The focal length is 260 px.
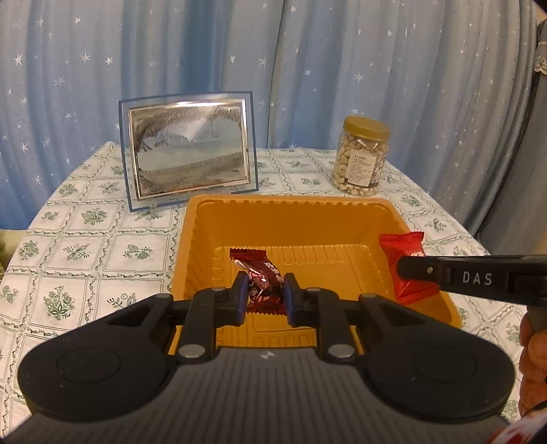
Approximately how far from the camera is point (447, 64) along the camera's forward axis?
58.6cm

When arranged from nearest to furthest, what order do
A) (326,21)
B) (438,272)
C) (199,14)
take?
(438,272), (199,14), (326,21)

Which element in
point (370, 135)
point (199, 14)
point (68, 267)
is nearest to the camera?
point (68, 267)

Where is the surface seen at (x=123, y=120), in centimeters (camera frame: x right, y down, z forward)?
(-21.3, -14.2, 31.7)

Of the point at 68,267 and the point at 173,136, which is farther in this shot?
the point at 173,136

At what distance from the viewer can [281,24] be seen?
478 millimetres

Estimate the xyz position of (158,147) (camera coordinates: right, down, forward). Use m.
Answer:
(-0.164, -0.103, 0.351)

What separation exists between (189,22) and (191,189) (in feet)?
1.429

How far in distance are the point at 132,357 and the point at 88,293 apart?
0.263 metres

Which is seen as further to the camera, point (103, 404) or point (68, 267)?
point (68, 267)

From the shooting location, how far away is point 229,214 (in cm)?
30.8

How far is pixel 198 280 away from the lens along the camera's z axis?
0.241 metres

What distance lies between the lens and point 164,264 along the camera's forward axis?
29.4 cm

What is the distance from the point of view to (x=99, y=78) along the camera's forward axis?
45.6 cm

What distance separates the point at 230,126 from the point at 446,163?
1.043m

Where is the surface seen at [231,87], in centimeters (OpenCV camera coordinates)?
(-8.3, -29.8, 53.5)

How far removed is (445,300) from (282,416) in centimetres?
24.9

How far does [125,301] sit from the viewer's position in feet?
0.797

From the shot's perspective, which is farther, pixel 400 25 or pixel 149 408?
pixel 400 25

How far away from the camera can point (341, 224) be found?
33.4 cm

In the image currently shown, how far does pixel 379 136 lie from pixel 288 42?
0.322 meters

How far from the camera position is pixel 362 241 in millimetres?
351

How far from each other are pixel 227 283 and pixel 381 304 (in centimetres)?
22.2
